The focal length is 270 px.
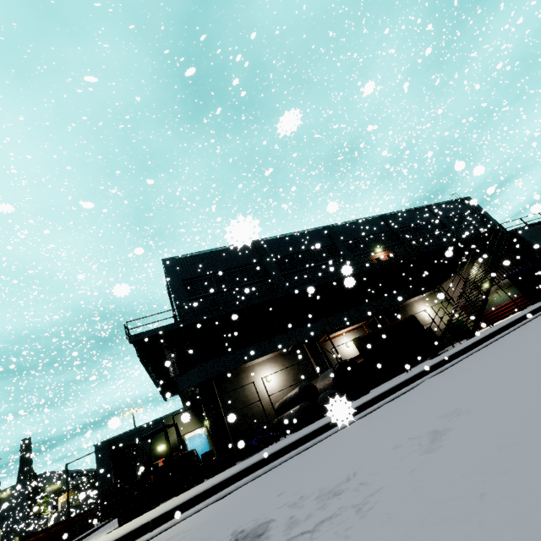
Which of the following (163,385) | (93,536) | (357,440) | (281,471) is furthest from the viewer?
(163,385)

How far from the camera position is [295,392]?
527 inches

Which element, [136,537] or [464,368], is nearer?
[136,537]

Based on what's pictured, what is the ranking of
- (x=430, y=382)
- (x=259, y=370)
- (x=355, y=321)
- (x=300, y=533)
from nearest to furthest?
(x=300, y=533) < (x=430, y=382) < (x=259, y=370) < (x=355, y=321)

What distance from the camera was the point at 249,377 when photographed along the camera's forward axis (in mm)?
18375

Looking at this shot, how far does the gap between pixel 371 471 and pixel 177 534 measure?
3602mm

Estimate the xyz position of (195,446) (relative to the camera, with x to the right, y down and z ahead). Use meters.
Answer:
(-5.67, 13.37, 20.52)

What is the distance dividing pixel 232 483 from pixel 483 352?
7.60 metres

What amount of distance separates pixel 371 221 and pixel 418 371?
24779mm

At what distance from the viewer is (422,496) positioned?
172cm

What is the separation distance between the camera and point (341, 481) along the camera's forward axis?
2.81 metres

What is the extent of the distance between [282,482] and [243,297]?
6.42 m

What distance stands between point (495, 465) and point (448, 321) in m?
19.7

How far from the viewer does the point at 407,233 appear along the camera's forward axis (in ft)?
101

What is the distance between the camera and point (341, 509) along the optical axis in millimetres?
2137

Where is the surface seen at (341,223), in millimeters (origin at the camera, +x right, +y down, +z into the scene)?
(7720, -5070, 29234)

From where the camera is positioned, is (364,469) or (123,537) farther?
(123,537)

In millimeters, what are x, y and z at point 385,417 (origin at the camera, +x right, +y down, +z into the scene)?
(2274, 2891, 5332)

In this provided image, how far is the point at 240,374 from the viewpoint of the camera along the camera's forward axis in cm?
1834

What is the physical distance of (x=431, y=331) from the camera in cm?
2331

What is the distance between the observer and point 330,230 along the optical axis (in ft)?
92.2

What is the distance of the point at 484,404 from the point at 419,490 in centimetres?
178

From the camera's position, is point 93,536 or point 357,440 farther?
point 93,536
